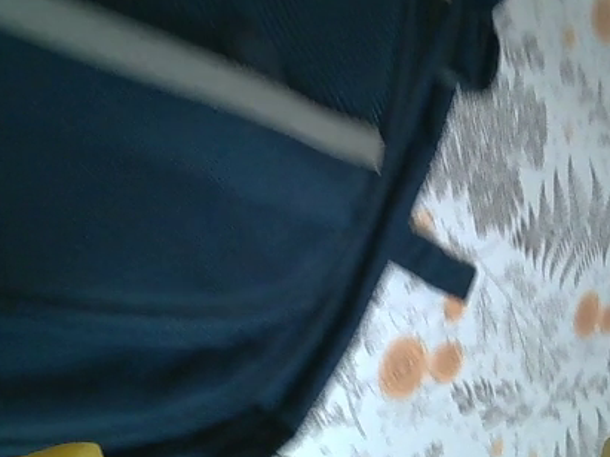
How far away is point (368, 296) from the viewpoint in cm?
20.4

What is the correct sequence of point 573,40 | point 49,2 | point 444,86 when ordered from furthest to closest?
1. point 573,40
2. point 444,86
3. point 49,2

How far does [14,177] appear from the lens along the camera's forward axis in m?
0.128

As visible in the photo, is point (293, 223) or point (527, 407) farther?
point (527, 407)

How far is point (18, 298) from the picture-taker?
5.01 inches

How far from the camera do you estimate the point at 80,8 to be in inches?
5.05

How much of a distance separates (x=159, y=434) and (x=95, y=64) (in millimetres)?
91

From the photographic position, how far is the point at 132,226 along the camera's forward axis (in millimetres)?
141

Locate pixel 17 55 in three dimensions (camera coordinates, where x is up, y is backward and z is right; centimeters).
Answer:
(3.5, -12.3, -5.9)

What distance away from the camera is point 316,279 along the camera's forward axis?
176 millimetres

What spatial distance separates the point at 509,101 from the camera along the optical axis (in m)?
0.372

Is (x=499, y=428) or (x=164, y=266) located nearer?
(x=164, y=266)

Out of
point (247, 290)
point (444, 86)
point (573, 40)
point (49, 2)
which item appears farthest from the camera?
point (573, 40)

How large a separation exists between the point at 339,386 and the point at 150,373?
0.627 ft

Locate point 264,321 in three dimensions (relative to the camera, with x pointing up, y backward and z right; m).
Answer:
(-0.026, -0.164, -0.011)

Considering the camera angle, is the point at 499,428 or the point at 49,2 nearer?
the point at 49,2

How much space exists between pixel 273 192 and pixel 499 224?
26.5 centimetres

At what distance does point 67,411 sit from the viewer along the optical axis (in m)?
0.134

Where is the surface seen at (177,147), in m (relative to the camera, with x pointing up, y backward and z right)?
(0.019, -0.143, -0.031)

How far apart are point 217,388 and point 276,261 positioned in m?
0.038

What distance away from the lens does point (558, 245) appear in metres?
0.430

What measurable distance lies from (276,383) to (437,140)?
0.371 ft

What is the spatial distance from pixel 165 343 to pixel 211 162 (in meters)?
0.047
